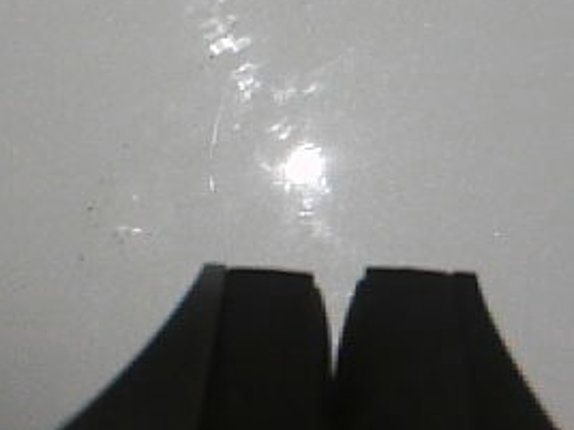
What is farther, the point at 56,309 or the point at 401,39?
the point at 401,39

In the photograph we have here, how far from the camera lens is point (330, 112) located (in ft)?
1.358

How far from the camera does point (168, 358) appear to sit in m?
0.096

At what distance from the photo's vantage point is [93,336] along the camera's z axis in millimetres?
386

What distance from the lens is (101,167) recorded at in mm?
418

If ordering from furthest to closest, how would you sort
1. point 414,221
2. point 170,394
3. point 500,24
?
point 500,24 > point 414,221 > point 170,394

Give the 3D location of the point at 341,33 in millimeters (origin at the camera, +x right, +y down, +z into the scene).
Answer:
(23, -76, 431)

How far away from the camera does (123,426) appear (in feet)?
0.280

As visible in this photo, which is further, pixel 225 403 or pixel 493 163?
pixel 493 163

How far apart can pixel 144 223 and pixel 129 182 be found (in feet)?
0.064

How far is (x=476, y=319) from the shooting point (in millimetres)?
107

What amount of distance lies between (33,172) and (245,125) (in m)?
0.086

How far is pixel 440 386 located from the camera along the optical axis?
9.5 centimetres

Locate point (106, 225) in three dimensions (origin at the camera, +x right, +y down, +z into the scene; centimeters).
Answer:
(-6.9, 0.4, 40.6)

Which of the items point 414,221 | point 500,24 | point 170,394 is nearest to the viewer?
point 170,394

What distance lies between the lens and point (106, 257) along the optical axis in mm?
400

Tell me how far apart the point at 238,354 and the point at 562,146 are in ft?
1.027

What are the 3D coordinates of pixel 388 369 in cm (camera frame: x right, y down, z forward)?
(0.9, 1.4, 9.8)

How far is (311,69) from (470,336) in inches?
12.96

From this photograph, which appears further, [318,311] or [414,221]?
[414,221]

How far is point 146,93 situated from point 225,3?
5.4 cm

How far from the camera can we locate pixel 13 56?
45.0cm

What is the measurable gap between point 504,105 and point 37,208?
0.608ft
